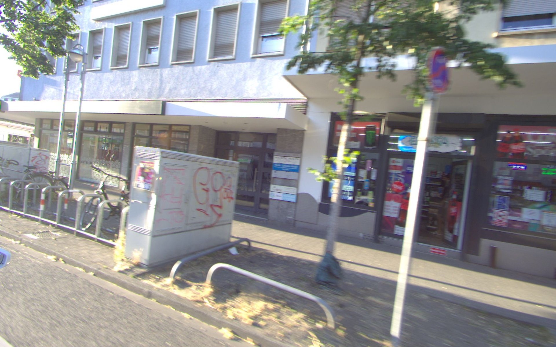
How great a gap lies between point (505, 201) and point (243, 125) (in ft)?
22.6

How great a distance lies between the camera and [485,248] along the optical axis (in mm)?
6341

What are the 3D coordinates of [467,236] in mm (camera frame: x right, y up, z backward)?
(4242, -1204, -6425)

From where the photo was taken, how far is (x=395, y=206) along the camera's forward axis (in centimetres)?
727

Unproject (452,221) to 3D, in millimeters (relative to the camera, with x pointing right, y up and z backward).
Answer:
(4330, -967, -7133)

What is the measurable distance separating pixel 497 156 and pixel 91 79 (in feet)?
50.4

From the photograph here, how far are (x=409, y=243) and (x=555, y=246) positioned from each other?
107 inches

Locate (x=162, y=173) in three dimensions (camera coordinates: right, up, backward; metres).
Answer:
(-1.65, 0.10, -4.05)

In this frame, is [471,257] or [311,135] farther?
[311,135]

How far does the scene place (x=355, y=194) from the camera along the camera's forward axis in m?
7.71

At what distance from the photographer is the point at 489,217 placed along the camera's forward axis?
640cm

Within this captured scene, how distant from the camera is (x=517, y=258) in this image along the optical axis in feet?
20.1

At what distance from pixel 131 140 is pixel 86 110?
186 centimetres

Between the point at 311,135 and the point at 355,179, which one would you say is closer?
the point at 355,179

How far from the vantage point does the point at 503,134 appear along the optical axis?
20.6ft

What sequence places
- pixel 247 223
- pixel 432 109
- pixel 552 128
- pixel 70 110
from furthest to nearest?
pixel 70 110, pixel 247 223, pixel 552 128, pixel 432 109

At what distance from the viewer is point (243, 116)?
7420 millimetres

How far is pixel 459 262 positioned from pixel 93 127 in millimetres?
15429

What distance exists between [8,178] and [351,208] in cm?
868

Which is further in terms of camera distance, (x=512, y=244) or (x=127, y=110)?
(x=127, y=110)

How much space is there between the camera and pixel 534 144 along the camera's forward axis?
604 centimetres

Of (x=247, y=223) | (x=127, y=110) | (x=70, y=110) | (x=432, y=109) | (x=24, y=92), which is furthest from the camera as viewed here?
(x=24, y=92)

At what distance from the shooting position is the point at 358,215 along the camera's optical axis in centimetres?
758
